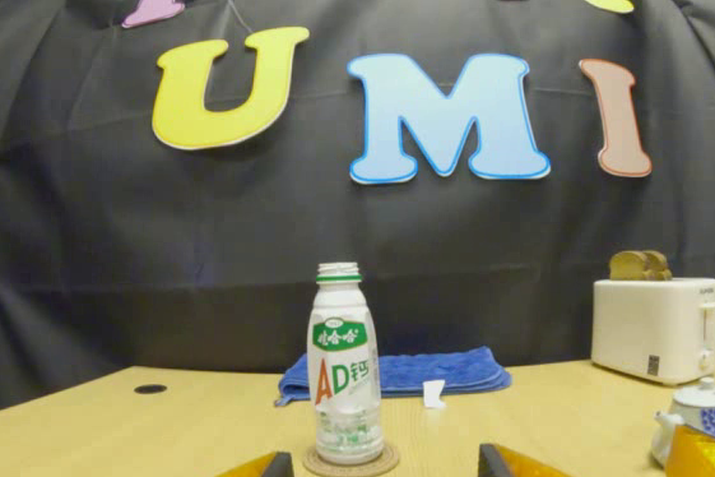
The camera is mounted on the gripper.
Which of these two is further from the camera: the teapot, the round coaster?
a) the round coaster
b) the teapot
a

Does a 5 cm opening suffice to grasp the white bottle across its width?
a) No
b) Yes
a

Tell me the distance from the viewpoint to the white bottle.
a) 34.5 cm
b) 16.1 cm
a

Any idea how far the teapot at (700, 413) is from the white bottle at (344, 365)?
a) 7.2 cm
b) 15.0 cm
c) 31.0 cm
c

